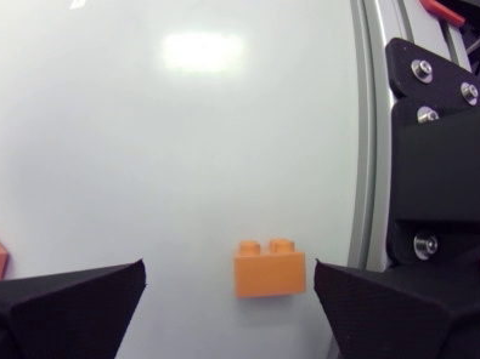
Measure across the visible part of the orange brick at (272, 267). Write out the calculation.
Physical size ≈ 3.2 cm
Edges: (233, 270), (305, 265)
Apparent size = sqrt((305 - 233)^2 + (270 - 265)^2) = 72 px
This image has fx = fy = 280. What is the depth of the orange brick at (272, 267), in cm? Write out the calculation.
Distance = focal length * physical size / apparent size = 280 * 3.2 / 72 = 12.4 cm
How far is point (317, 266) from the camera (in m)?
0.117
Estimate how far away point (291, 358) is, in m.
0.142
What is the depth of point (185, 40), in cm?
16.0
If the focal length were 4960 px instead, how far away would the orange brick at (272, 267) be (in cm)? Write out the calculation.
Distance = focal length * physical size / apparent size = 4960 * 3.2 / 72 = 220.4 cm
